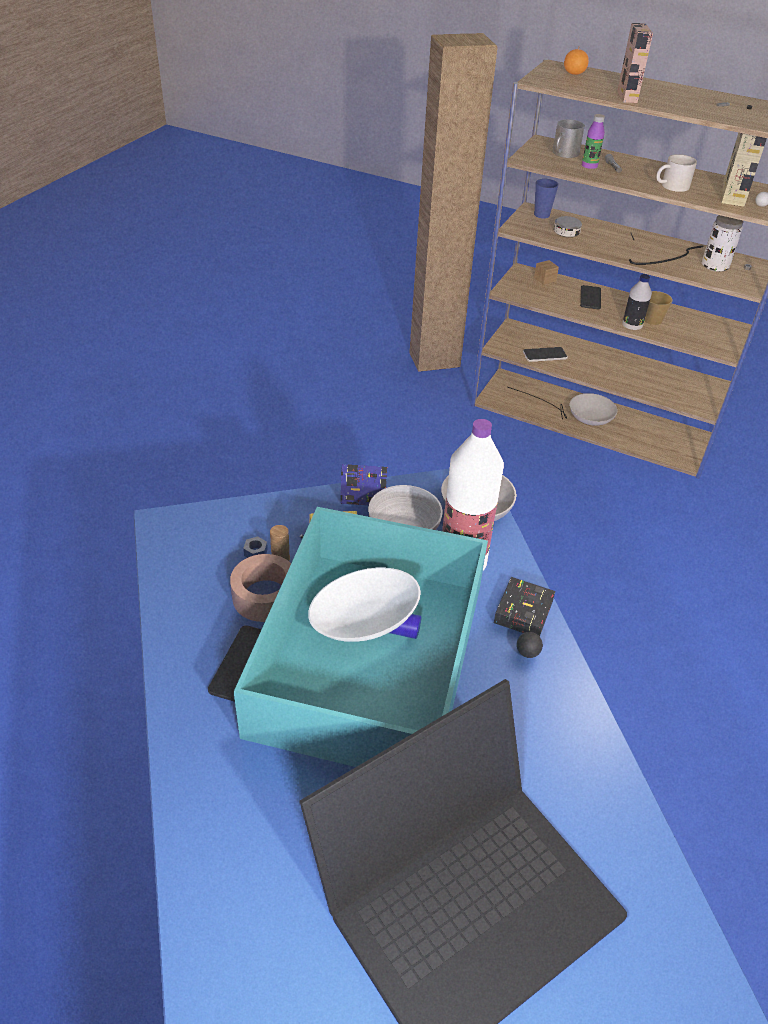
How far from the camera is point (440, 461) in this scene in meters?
3.036

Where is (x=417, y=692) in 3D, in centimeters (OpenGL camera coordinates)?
(5.3, -28.6, -140.0)

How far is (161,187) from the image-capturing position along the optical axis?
4.553 metres

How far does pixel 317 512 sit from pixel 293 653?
245 millimetres

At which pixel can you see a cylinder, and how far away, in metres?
[280, 541], 1.549 metres

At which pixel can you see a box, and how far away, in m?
(524, 606), 1.505 m

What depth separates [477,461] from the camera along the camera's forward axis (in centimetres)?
142.2

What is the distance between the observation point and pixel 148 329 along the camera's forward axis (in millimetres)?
3571

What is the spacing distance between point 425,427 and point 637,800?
2.034 m

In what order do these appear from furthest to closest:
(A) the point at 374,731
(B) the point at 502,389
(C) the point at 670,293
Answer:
(C) the point at 670,293 → (B) the point at 502,389 → (A) the point at 374,731

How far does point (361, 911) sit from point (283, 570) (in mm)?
583

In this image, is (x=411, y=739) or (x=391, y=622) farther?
(x=391, y=622)

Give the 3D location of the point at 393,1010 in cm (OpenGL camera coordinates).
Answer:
(1.1, -59.6, -105.6)

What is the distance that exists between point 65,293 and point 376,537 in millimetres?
2762

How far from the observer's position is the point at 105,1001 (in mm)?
1769

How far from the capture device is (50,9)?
4.183 metres

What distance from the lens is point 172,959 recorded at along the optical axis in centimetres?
109.9

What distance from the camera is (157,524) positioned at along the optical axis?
5.435 ft

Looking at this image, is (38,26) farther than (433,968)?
Yes
